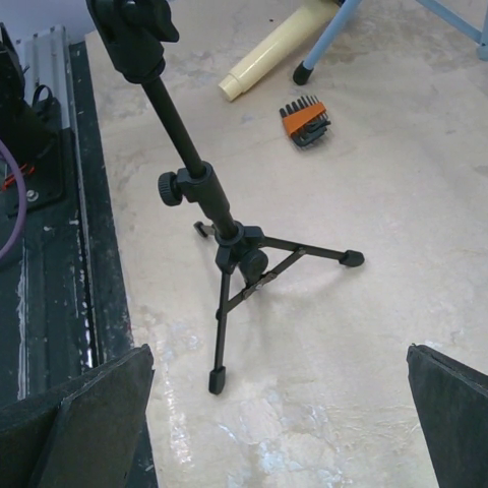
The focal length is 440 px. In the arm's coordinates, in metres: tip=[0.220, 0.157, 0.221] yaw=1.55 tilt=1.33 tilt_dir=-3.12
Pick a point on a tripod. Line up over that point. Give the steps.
Tripod: pixel (133, 20)
Spot straight below the gripper: (332, 457)
Offset right in the picture ~ -0.051 m
Offset up in the picture ~ 0.128 m
Picture right, in the arm's axes = (cos(yaw), sin(yaw)) = (cos(1.55), sin(1.55)) = (0.021, 1.000)
Picture up, in the arm's axes = (-sin(yaw), cos(yaw)) = (-1.000, 0.021)
Move = offset right * picture right + offset up * picture up = -0.051 * (0.021, 1.000) + 0.128 * (-1.000, 0.021) = (-0.129, -0.048) m
New position = tip + move = (0.220, 0.157) + (-0.129, -0.048) = (0.091, 0.109) m
Length of the move = sqrt((-0.129)**2 + (-0.048)**2) = 0.138 m
Lined up before the move (within 0.02 m)? 0.138 >= 0.02, so no
